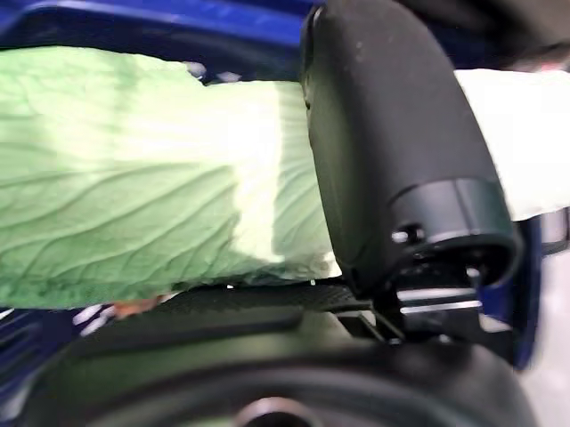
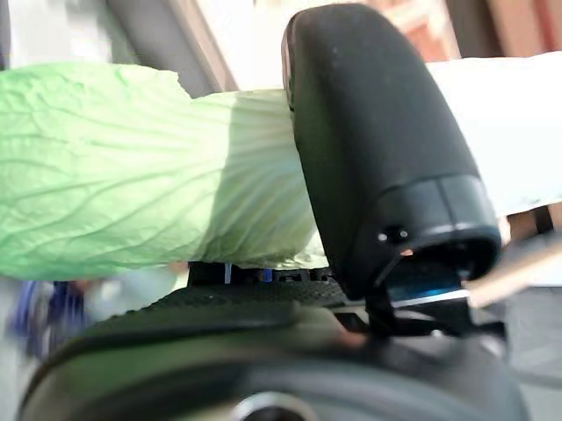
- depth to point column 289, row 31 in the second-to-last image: 192 mm
